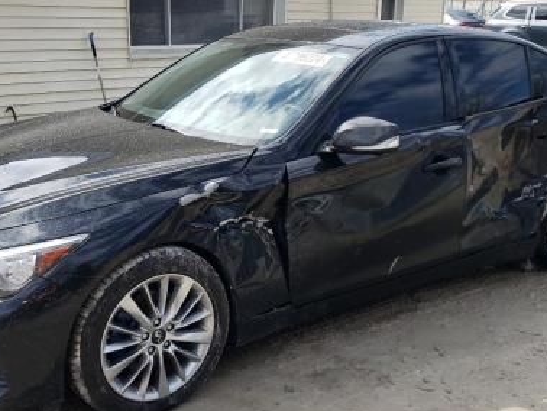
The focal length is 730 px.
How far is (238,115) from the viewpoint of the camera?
150 inches

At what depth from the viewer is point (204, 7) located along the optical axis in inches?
374

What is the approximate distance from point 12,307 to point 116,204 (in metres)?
0.58

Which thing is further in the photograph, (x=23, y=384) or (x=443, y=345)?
(x=443, y=345)

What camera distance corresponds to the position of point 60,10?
796 cm

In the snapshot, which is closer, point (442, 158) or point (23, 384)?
point (23, 384)

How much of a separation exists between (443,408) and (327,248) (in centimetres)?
91

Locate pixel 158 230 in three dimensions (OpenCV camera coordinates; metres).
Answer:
(-0.48, 0.10, 3.00)

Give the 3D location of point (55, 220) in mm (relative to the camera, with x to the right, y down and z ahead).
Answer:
(-855, 59, 2826)

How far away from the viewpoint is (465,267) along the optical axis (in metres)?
4.42

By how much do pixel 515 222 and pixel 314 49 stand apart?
5.56 feet

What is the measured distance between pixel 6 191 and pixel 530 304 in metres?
3.21

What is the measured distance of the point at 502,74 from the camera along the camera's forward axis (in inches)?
179

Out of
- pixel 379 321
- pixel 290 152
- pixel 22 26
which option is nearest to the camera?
pixel 290 152

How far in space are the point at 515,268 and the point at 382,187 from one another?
1.91 meters

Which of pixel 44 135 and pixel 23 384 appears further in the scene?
pixel 44 135

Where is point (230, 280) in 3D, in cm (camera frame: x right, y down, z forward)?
(-19, 34, 328)

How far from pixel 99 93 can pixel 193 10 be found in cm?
178

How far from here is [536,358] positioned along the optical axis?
3.92 meters

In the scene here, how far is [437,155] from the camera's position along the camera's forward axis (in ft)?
13.2

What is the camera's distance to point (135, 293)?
299 centimetres

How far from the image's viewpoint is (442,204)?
13.4ft

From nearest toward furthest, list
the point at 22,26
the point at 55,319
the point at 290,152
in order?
1. the point at 55,319
2. the point at 290,152
3. the point at 22,26
